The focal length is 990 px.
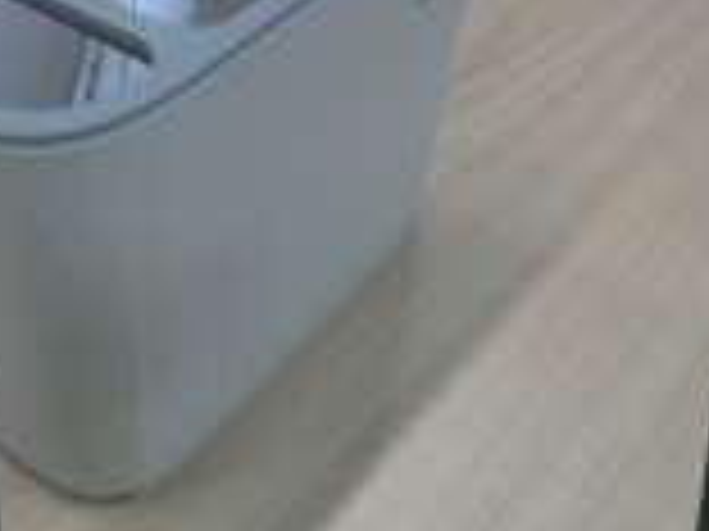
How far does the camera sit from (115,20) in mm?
168

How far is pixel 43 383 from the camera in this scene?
0.637 ft

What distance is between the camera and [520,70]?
0.36m

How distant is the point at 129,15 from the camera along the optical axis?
0.17 metres

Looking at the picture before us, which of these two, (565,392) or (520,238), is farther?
(520,238)

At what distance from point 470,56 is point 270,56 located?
201 mm

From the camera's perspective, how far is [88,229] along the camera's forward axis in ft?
0.54

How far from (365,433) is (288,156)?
0.08 m

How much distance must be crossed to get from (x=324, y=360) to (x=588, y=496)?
0.07m

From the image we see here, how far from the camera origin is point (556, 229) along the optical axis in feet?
1.01

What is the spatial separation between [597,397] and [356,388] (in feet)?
0.21

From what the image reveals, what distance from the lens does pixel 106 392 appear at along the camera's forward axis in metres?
0.20

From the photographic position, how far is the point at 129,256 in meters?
0.17

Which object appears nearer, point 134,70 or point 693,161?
point 134,70

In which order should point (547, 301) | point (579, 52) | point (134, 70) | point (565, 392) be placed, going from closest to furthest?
point (134, 70) → point (565, 392) → point (547, 301) → point (579, 52)

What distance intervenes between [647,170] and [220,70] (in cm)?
19.9

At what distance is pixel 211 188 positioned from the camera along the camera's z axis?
18.6 cm

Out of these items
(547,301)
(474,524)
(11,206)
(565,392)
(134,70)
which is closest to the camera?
(11,206)

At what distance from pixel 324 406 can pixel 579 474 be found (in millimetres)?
65

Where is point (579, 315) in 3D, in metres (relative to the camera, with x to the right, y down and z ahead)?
(0.062, 0.015, 0.283)

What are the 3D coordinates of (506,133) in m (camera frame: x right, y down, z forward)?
(0.050, -0.043, 0.339)

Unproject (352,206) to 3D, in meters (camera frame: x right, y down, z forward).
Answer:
(-0.001, -0.014, 0.247)

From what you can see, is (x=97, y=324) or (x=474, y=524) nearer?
(x=97, y=324)
